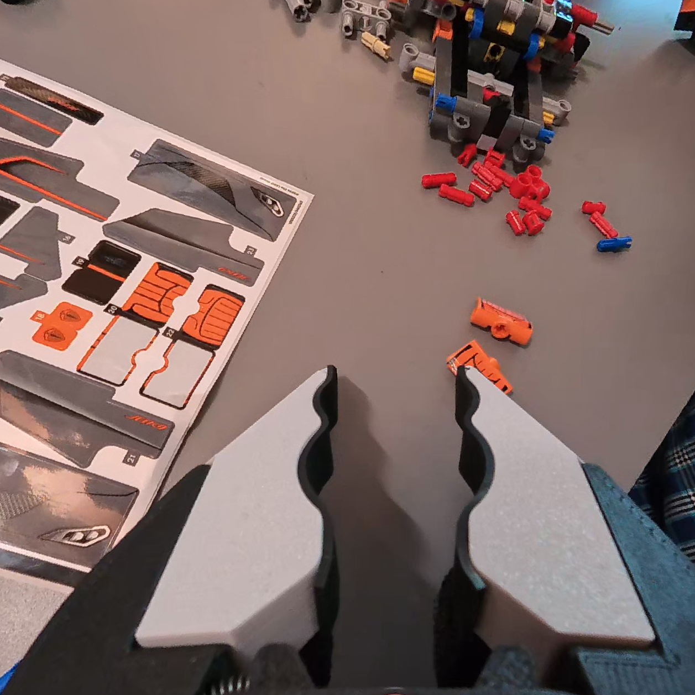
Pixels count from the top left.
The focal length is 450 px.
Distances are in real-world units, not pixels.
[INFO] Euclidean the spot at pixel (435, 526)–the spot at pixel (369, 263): 10.5 cm.
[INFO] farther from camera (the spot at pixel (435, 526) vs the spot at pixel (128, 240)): The spot at pixel (128, 240).
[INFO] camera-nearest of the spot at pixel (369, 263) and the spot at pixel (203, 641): The spot at pixel (203, 641).
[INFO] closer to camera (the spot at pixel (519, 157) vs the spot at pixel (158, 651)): The spot at pixel (158, 651).
